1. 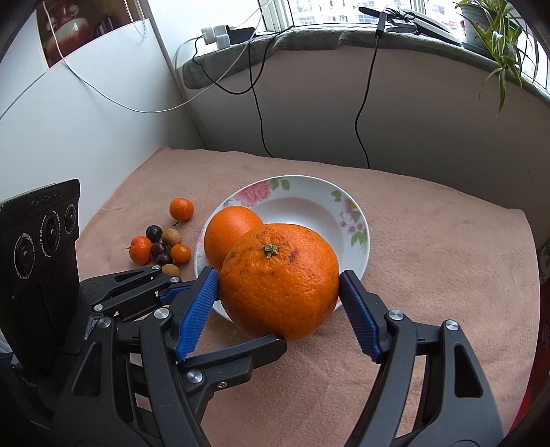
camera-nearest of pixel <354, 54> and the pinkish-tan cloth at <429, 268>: pinkish-tan cloth at <429, 268>
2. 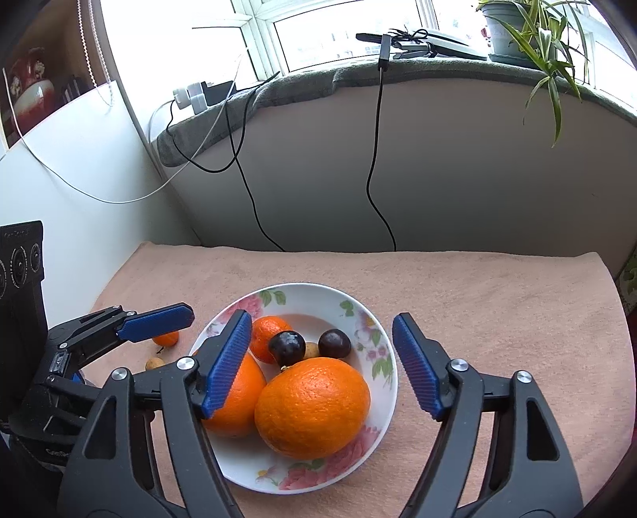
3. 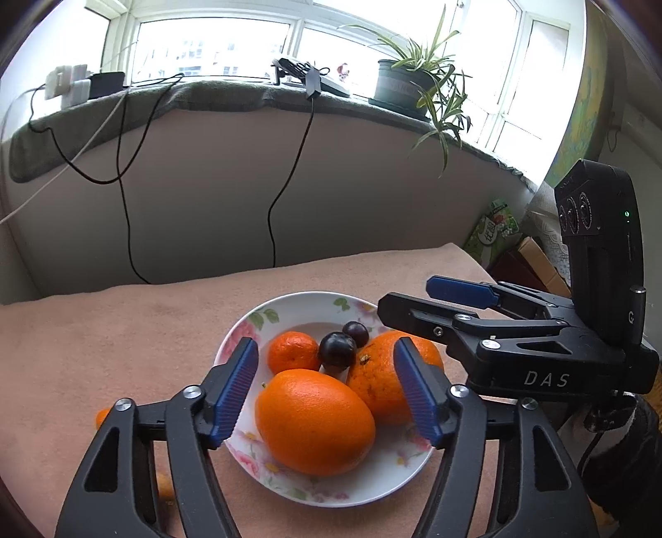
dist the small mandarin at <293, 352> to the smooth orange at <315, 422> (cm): 6.7
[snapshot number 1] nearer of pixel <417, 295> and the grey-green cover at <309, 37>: pixel <417, 295>
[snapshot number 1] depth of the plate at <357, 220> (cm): 19.8
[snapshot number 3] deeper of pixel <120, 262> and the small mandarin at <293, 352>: pixel <120, 262>
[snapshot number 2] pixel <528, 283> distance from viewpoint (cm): 17.9
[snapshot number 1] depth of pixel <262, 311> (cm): 9.4
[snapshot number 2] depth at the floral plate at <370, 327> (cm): 17.4
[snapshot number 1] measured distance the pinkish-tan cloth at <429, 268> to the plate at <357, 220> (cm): 9.7
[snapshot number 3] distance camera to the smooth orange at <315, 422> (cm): 11.5
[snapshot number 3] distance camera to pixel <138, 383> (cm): 15.1
